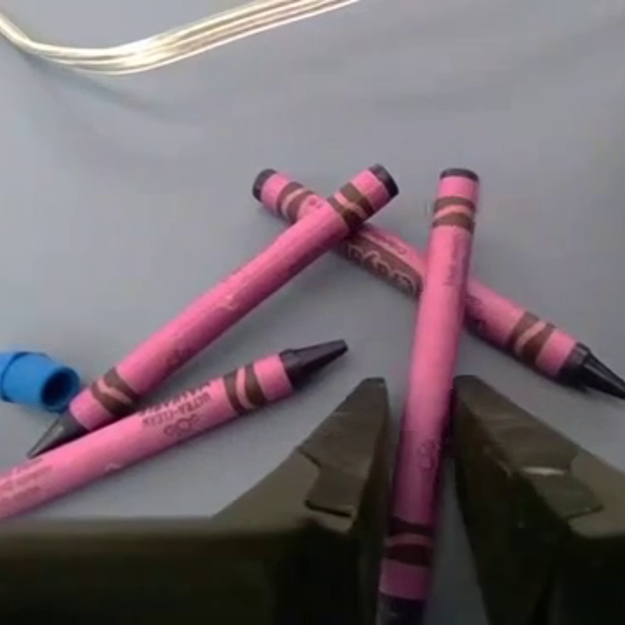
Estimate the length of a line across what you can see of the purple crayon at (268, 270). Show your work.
True span ≈ 8.9 cm
Edges: (46, 450), (389, 174)
Span in the image = √((389 − 46)² + (450 − 174)²) = 440 px
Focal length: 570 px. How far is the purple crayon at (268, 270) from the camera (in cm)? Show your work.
Depth = focal length × true span ÷ span in the image = 570 × 8.9 ÷ 440 = 11.5 cm
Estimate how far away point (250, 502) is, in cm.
6.1
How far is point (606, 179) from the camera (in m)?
0.13
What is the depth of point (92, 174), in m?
0.15
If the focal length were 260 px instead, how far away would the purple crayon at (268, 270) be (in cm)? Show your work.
Depth = focal length × true span ÷ span in the image = 260 × 8.9 ÷ 440 = 5.3 cm
